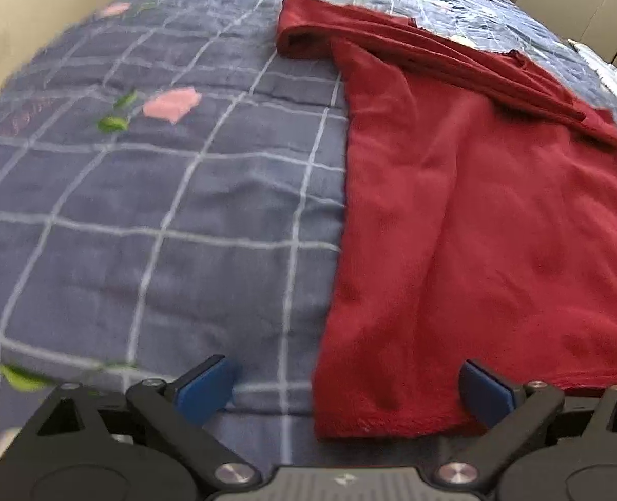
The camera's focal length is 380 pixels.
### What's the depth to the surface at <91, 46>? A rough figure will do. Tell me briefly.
304 millimeters, roughly.

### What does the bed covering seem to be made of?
It seems to be made of soft woven fabric.

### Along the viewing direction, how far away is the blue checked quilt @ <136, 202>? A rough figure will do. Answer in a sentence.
Its depth is about 195 millimeters.

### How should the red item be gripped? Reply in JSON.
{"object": "red garment", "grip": "pinch a fold or the hem edge", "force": "gentle", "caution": "avoid catching the bed cover underneath"}

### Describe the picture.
A robot gripper is positioned over a bed with a blue-grey, white-lined cover, where a red garment is laid out.

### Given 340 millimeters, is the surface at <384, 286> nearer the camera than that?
Yes

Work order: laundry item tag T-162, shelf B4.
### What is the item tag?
The item tag is T-162.

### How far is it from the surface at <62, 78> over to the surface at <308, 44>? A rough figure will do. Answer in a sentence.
They're about 238 millimeters apart.

